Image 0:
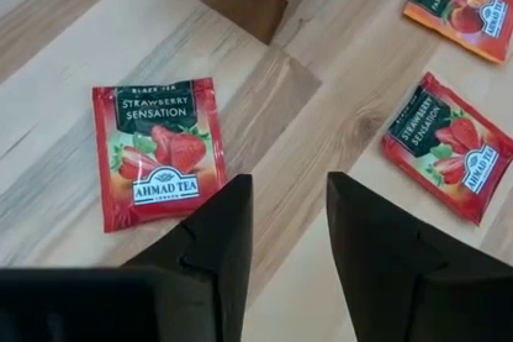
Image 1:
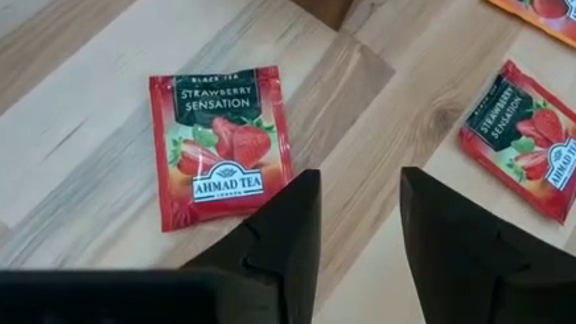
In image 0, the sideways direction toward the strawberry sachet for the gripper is right.
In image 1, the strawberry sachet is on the right.
